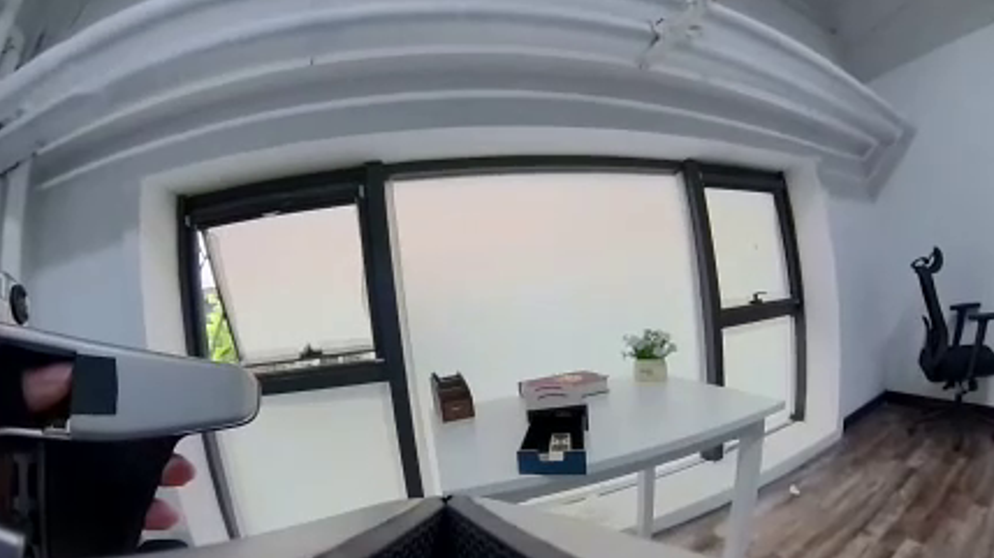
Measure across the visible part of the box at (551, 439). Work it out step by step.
Physical size ~ 13.1 cm
Edges: (524, 439), (585, 439)
Size in pixels = 585 - 524 = 61 px
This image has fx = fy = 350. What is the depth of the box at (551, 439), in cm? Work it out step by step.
Distance = focal length * physical size / size in pixels = 350 * 13.1 / 61 = 75.2 cm
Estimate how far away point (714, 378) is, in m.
1.605
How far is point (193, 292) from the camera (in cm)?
136.6
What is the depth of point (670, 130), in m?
1.288
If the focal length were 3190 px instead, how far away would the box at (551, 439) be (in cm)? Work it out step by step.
Distance = focal length * physical size / size in pixels = 3190 * 13.1 / 61 = 685.1 cm
